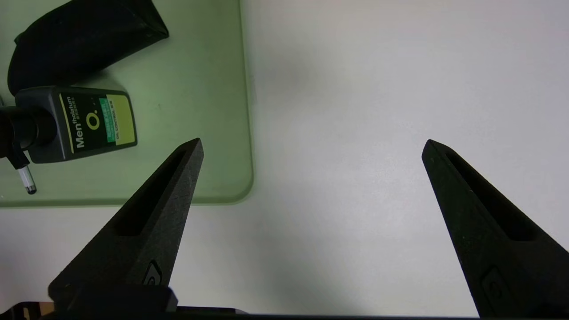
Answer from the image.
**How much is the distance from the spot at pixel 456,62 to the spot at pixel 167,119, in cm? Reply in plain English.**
The direct distance between the spot at pixel 456,62 and the spot at pixel 167,119 works out to 31.4 cm.

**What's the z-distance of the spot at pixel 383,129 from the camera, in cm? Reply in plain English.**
The spot at pixel 383,129 appears at a camera distance of 30.6 cm.

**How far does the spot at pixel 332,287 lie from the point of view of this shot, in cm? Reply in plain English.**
Looking through the camera, the spot at pixel 332,287 is about 34.5 cm away.

